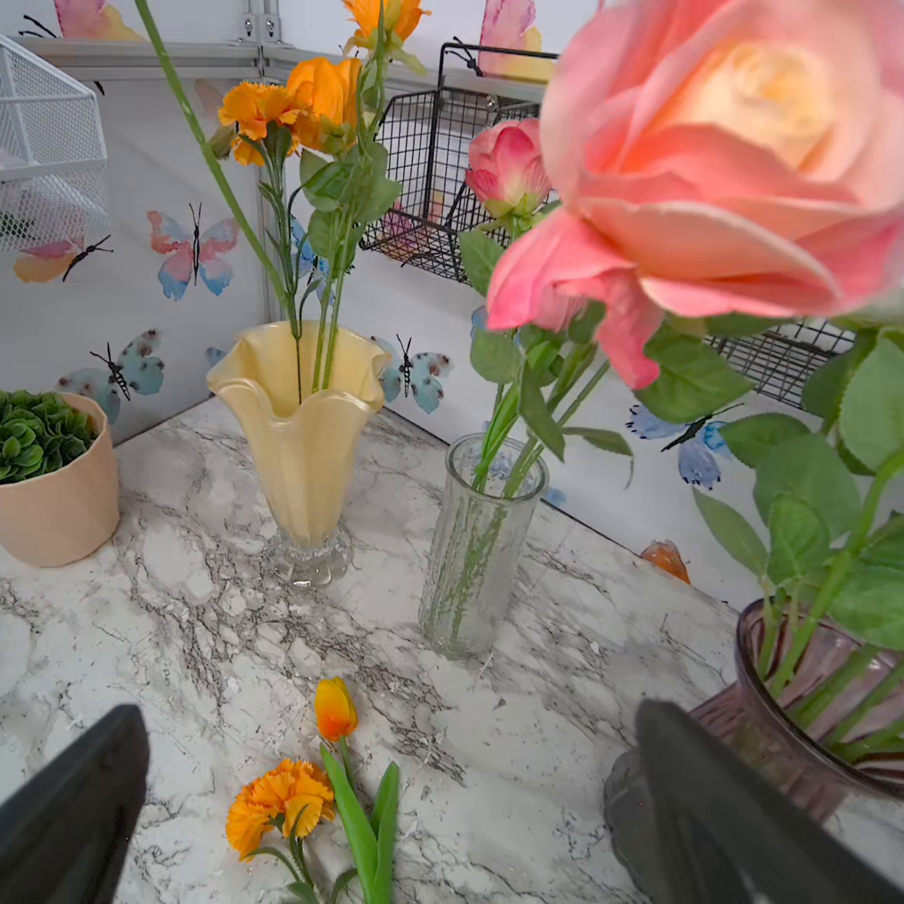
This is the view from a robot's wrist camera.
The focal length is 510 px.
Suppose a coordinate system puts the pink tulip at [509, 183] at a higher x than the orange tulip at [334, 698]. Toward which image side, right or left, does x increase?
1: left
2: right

2

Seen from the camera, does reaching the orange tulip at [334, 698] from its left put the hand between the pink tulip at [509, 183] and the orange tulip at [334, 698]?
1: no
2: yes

1

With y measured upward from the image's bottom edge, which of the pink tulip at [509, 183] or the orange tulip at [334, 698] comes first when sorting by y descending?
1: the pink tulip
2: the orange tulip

1

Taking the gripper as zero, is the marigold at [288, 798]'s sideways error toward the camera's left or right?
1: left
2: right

1

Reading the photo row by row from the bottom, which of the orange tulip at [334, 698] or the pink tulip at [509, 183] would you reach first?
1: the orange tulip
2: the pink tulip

1

